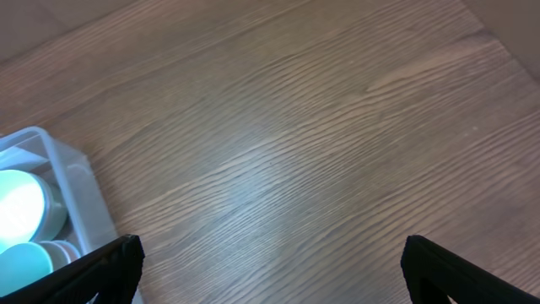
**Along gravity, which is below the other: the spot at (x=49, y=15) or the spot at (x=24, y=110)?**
spot at (x=24, y=110)

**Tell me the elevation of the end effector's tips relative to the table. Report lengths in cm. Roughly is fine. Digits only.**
33

